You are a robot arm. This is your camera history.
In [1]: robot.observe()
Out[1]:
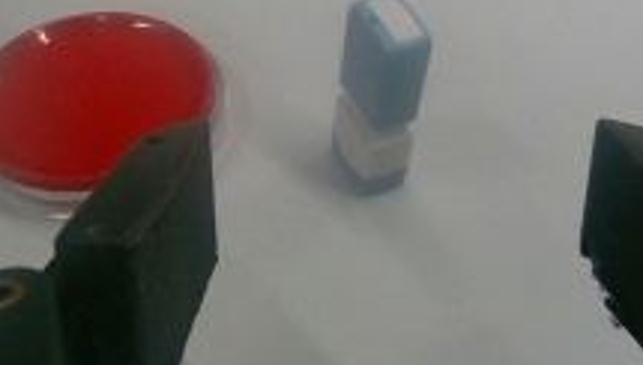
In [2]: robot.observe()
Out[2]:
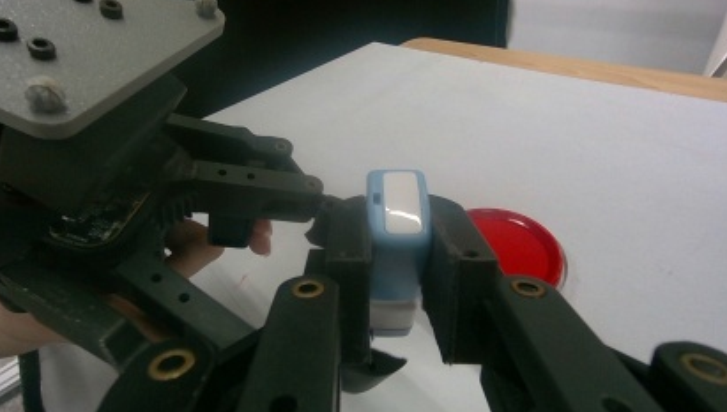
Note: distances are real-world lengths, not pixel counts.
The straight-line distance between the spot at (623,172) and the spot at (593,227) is 7 cm.
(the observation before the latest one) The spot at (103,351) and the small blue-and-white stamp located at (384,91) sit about 11 cm from each other.
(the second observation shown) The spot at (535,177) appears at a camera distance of 29 cm.
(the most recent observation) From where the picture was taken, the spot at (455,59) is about 49 cm away.
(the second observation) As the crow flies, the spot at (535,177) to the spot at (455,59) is 26 cm.
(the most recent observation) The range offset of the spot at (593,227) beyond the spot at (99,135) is 15 cm.
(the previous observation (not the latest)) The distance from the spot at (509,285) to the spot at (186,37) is 13 cm.
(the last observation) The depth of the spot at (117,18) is 9 cm.
